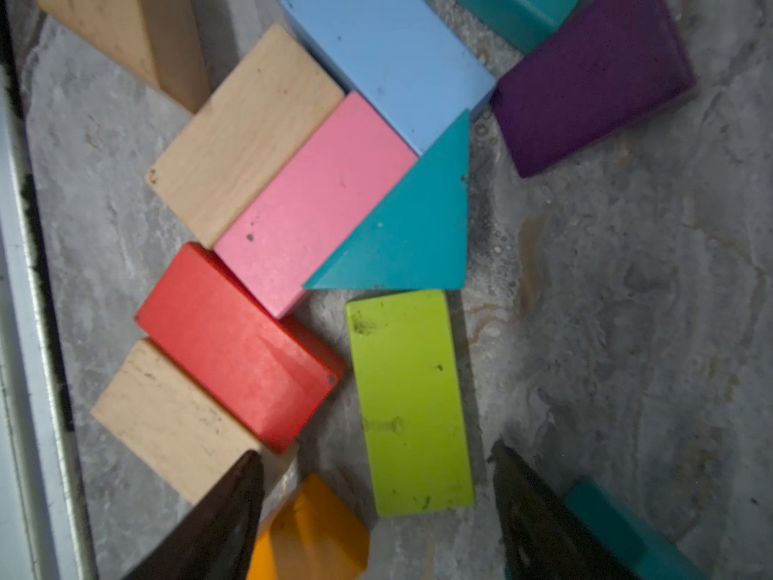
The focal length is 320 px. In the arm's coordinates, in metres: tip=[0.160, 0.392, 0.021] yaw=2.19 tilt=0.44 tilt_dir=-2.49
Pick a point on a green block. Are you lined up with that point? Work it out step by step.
Green block: pixel (408, 397)
Where the gripper would land: (382, 468)
Offset right in the picture ≈ 0.007 m
Offset up in the picture ≈ 0.020 m
Picture right, in the arm's axes = (cos(yaw), sin(yaw)) = (cos(2.19), sin(2.19)) = (-0.580, 0.814)
Picture up, in the arm's axes = (-sin(yaw), cos(yaw)) = (-0.814, -0.580)
Move = offset right × picture right + offset up × picture up = 0.007 × (-0.580, 0.814) + 0.020 × (-0.814, -0.580) = (-0.020, -0.006) m
New position = tip + move = (0.160, 0.392) + (-0.020, -0.006) = (0.140, 0.386) m
Length of the move = √((-0.020)² + (-0.006)²) = 0.021 m
Lined up (within 0.02 m)? 0.021 ≥ 0.02, so no
